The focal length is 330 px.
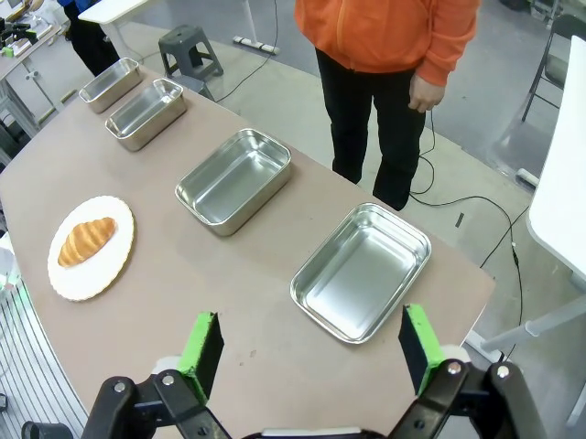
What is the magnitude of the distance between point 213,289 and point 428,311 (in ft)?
1.06

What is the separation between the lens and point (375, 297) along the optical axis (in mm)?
459

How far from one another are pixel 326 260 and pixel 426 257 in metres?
0.14

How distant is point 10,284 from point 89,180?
444mm

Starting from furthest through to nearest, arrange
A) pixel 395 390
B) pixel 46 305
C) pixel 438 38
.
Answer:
pixel 438 38 > pixel 46 305 > pixel 395 390

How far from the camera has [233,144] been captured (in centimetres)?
58.2

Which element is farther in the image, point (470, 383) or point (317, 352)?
point (317, 352)

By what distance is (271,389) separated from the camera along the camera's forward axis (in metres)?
0.41

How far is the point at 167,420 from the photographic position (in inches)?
3.44

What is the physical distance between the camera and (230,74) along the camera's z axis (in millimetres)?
2292

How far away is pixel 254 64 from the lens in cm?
231.4

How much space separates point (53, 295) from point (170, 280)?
27.7 centimetres

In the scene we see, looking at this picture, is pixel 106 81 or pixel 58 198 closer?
pixel 58 198

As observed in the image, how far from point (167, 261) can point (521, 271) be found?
152.1 cm

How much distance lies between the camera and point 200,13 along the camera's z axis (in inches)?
113.36

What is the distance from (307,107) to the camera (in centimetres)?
200.8

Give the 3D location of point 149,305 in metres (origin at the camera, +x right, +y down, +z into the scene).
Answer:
(-0.233, 0.128, 0.492)

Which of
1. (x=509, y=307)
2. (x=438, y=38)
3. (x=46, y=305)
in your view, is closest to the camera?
(x=46, y=305)

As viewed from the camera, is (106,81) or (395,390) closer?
(395,390)

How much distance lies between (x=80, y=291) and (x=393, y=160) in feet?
3.42

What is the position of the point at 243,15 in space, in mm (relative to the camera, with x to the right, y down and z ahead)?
(-482, -2017, 2685)

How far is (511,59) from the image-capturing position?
2088 mm

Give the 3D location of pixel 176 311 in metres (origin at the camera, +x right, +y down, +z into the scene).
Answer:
(-0.183, 0.133, 0.483)
